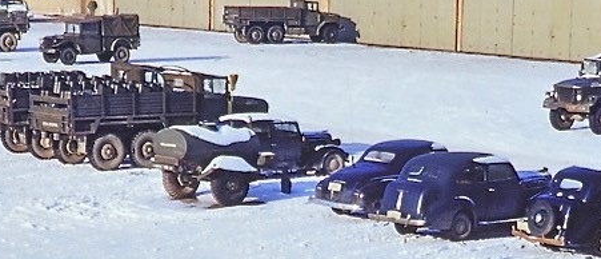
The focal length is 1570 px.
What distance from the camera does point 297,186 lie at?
90.4ft

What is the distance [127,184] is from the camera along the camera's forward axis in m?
27.3

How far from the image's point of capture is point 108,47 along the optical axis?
1944 inches

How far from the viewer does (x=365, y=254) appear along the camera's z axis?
21.6 m

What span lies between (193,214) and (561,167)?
8120 millimetres

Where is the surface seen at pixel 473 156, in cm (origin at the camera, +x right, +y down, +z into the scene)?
(263, 41, 2372)

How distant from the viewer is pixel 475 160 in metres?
23.5

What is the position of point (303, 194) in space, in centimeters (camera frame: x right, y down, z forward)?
(5, 110, 2676)

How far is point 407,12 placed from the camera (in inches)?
2194

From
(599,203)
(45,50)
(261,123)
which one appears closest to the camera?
(599,203)

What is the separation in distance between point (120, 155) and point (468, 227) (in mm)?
8436

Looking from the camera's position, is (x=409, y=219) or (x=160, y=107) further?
(x=160, y=107)

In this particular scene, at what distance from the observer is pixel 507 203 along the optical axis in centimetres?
2340

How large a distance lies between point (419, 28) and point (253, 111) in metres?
24.5

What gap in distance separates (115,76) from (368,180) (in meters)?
13.4

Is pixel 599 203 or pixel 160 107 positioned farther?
pixel 160 107

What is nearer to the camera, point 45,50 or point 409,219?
point 409,219

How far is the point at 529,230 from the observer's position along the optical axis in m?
22.0

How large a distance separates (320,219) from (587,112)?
11927mm

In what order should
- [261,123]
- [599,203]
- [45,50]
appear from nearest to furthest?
[599,203], [261,123], [45,50]

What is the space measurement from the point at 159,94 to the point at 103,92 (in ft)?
3.85

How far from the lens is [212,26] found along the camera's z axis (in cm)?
6290

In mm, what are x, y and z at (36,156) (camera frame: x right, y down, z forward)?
(-5022, 518, 30136)
